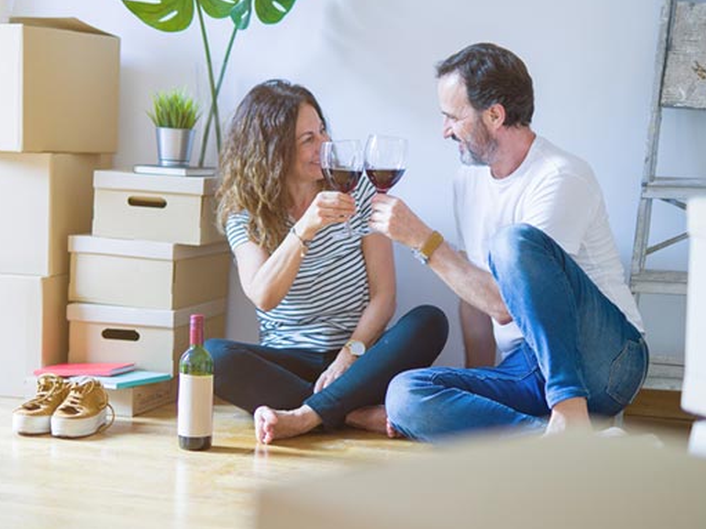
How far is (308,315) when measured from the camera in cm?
340

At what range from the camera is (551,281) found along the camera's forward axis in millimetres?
2747

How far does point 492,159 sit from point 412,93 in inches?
28.7

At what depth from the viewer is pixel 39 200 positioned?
11.7 ft

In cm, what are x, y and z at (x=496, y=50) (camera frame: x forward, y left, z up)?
(311, -36, 53)

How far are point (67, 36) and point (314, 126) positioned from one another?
856 mm

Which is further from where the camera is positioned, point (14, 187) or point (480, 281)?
point (14, 187)

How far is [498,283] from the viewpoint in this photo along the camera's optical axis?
2.87 metres

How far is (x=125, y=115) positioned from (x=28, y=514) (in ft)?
6.21

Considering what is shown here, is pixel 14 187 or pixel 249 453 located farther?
pixel 14 187

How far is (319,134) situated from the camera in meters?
3.34

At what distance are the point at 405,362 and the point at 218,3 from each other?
1.26 metres

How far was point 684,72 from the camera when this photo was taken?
3406 millimetres

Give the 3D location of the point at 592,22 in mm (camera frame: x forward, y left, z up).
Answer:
(3611, -687, 695)

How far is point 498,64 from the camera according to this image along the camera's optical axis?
3.07 meters

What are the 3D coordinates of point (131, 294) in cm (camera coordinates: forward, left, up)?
(356, 64, -9)

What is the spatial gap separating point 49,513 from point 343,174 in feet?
3.11

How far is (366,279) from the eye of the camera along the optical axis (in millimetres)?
3430

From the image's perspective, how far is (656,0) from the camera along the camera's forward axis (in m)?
3.55

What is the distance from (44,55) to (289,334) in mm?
1074
